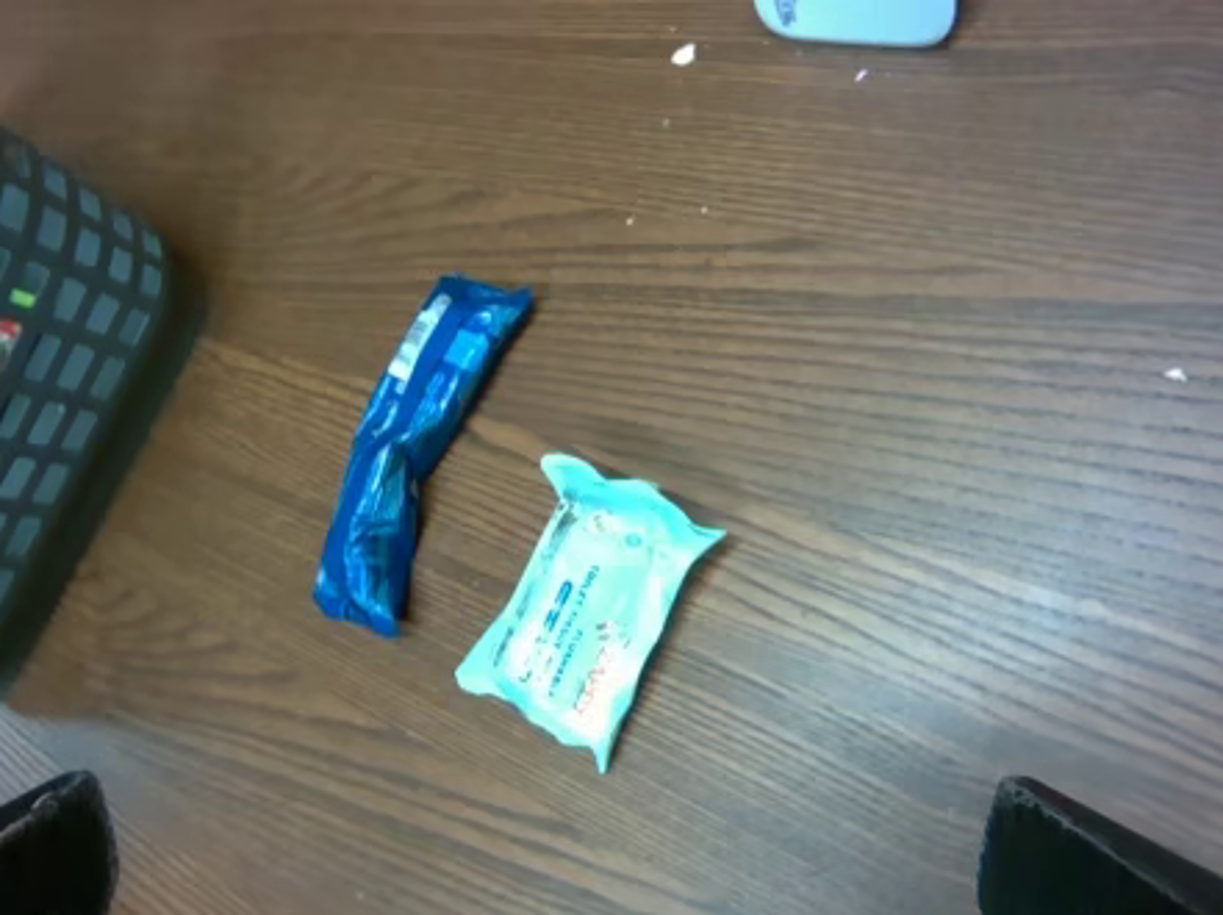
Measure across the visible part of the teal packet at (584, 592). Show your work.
Real span ≈ 11.6 cm
Opposite edges: (525, 712), (639, 484)
Span in the image = √((639 − 525)² + (712 − 484)²) = 255 px
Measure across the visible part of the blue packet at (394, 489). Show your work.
Real span ≈ 18.2 cm
Opposite edges: (344, 616), (477, 283)
Span in the image = √((477 − 344)² + (616 − 283)²) = 359 px
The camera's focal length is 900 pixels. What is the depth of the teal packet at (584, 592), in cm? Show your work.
Depth = focal length × real span ÷ span in the image = 900 × 11.6 ÷ 255 = 40.9 cm
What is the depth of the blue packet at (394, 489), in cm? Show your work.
Depth = focal length × real span ÷ span in the image = 900 × 18.2 ÷ 359 = 45.6 cm
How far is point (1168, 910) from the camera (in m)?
0.067
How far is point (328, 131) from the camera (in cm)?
55.7
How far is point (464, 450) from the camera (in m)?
0.466
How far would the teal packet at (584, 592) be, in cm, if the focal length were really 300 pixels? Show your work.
Depth = focal length × real span ÷ span in the image = 300 × 11.6 ÷ 255 = 13.6 cm
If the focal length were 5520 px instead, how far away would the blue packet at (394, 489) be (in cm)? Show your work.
Depth = focal length × real span ÷ span in the image = 5520 × 18.2 ÷ 359 = 279.8 cm
